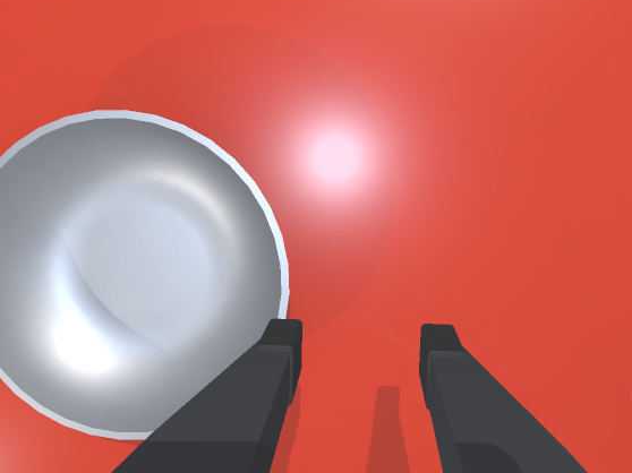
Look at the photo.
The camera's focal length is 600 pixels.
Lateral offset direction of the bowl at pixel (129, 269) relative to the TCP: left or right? left
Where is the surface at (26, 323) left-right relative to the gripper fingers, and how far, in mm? left by 140 millimeters
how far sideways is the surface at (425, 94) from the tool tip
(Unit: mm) right by 25 millimeters
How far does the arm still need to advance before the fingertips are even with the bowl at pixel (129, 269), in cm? 9.7 centimeters
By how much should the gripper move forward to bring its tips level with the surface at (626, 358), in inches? 3.7 inches
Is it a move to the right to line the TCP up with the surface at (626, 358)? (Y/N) Y
